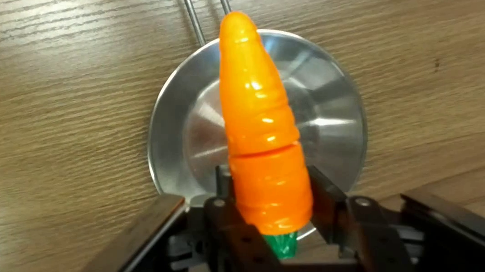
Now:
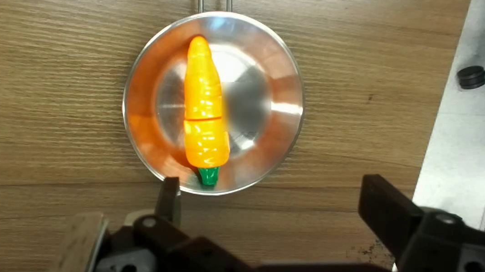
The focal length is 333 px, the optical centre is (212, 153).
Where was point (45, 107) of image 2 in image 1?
[74, 205]
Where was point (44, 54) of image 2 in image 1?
[56, 151]
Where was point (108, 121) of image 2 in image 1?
[144, 197]
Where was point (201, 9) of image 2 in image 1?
[202, 41]
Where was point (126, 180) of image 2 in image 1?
hidden
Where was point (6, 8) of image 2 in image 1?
[3, 118]
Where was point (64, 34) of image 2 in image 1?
[69, 122]
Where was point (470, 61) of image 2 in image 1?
out of view
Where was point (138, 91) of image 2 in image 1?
[164, 156]
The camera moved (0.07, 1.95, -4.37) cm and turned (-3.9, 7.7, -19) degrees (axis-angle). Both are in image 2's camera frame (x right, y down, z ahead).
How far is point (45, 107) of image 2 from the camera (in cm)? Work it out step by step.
Same point in image 1: (74, 205)
Lens distortion: small
Corrected for the turn = (74, 205) rotated by (3.9, -7.7, 19) degrees = (13, 127)
Shift in x = 13 - 45 = -32 px
Pixels from centre = 13 - 212 = -199 px
Depth = (focal length * move right - pixels from centre * move ahead) / shift = (333 * 0.07 - (-199) * (-4.37)) / (-32) = (23.31 - 869.63) / (-32) = -846.32 / (-32) = 26.4 cm
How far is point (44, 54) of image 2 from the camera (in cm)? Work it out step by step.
Same point in image 1: (56, 151)
Lens distortion: small
Corrected for the turn = (56, 151) rotated by (3.9, -7.7, 19) degrees = (11, 65)
Shift in x = 11 - 44 = -33 px
Pixels from centre = 11 - 212 = -201 px
Depth = (focal length * move right - pixels from centre * move ahead) / shift = (333 * 0.07 - (-201) * (-4.37)) / (-33) = (23.31 - 878.37) / (-33) = -855.06 / (-33) = 25.9 cm
